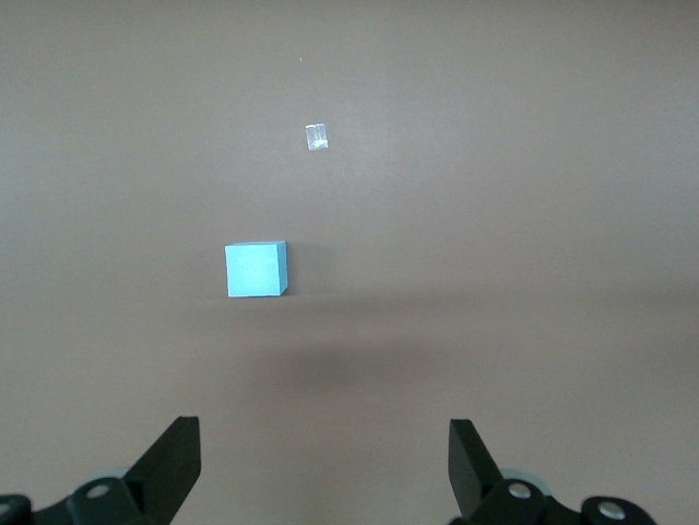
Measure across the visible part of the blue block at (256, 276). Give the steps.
Actual span ~ 6.1 cm
Edges: (255, 242), (257, 295)
Span in the image = sqrt((257 - 255)**2 + (295 - 242)**2) = 53 px
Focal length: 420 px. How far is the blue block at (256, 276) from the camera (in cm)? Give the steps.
Depth = focal length * actual span / span in the image = 420 * 6.1 / 53 = 48.3 cm
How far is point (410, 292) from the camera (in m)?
0.549
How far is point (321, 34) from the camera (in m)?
0.499
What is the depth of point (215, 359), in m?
0.563
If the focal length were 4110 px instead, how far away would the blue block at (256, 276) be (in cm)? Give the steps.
Depth = focal length * actual span / span in the image = 4110 * 6.1 / 53 = 473.0 cm
